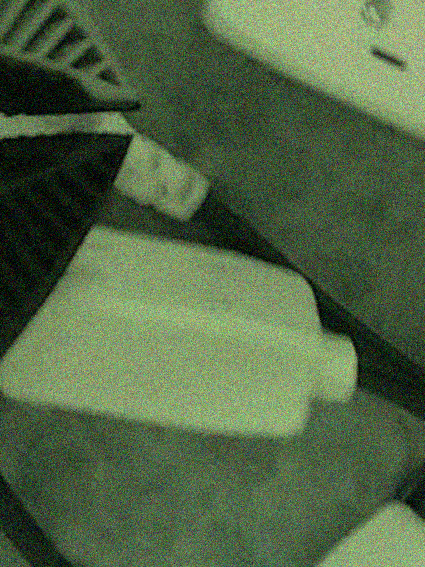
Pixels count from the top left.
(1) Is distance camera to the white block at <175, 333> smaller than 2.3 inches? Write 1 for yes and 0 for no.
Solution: 0
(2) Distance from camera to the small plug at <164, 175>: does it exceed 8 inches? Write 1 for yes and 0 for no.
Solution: 0
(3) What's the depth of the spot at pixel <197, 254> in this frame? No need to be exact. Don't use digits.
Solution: Six inches.
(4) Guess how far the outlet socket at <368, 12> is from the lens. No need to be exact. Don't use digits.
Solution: Five inches.
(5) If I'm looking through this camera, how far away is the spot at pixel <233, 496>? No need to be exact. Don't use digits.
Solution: Seven inches.
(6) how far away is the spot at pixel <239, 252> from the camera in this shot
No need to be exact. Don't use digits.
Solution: Six inches.
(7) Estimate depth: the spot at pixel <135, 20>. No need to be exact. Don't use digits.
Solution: Six inches.
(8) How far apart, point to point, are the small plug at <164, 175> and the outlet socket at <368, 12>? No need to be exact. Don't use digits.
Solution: Two inches.
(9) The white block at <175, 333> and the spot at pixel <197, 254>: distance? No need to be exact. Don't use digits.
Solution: One inch.
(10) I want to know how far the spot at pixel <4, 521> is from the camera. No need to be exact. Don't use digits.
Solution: Six inches.
